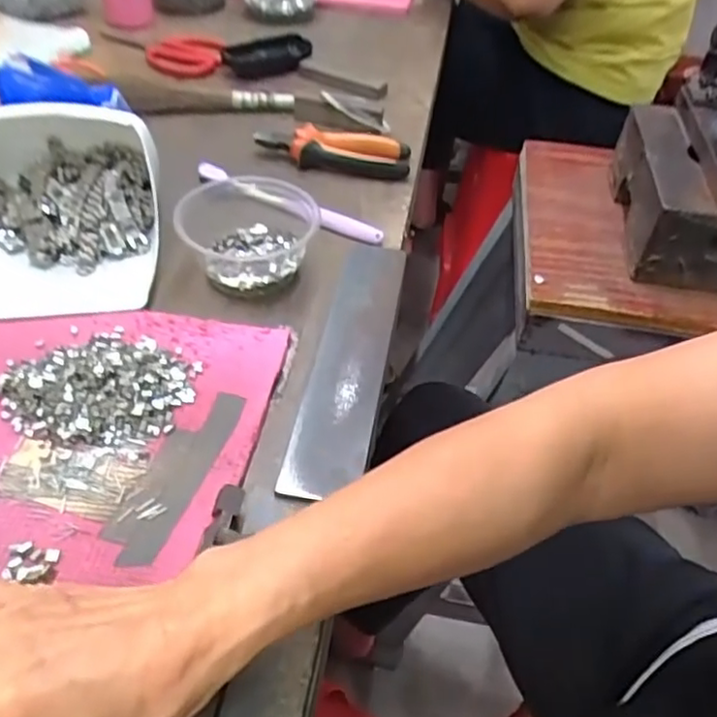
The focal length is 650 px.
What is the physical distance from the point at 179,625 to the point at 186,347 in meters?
0.23

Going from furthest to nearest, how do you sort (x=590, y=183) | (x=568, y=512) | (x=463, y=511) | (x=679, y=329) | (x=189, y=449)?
(x=590, y=183) > (x=679, y=329) > (x=189, y=449) > (x=568, y=512) > (x=463, y=511)

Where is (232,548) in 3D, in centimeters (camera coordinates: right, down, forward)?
(-5.6, 8.4, 28.8)

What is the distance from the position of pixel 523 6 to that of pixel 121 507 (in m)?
1.00

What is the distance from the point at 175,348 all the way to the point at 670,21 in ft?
3.38

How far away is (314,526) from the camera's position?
29.5 cm

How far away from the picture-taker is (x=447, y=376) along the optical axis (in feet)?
3.49

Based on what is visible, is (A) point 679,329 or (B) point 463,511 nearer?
(B) point 463,511

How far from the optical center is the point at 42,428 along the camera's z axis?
0.39 metres

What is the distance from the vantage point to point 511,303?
916 mm

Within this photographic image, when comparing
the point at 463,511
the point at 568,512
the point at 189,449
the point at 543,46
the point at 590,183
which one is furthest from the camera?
the point at 543,46

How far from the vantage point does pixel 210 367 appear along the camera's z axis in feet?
1.43

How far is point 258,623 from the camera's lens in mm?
263

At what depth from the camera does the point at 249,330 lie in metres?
0.46

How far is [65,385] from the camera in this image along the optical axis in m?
0.40

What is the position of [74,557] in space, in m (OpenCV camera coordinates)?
(-0.149, 0.104, 0.340)

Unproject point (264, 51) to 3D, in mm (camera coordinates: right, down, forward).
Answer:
(-114, -369, 781)

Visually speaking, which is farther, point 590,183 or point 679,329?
point 590,183

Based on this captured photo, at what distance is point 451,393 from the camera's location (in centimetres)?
65.9

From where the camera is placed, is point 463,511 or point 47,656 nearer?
point 47,656

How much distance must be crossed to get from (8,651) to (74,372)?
20.3 cm

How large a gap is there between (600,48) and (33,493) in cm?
110.3

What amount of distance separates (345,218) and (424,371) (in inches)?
20.61
